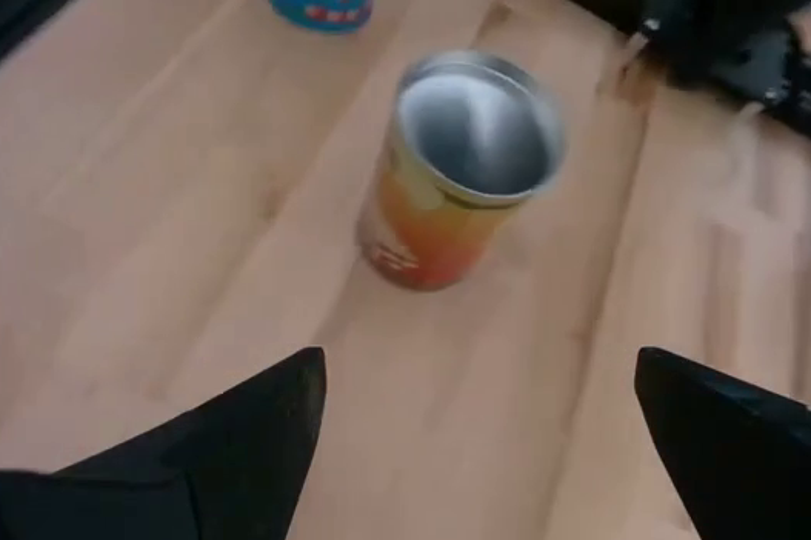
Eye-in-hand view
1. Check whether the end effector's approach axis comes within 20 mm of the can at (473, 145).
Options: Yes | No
No
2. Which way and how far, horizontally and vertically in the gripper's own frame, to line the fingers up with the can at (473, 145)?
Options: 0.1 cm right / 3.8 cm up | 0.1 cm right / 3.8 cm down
0.1 cm right / 3.8 cm up
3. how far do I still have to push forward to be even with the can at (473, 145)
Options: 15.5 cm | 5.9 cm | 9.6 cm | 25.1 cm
9.6 cm
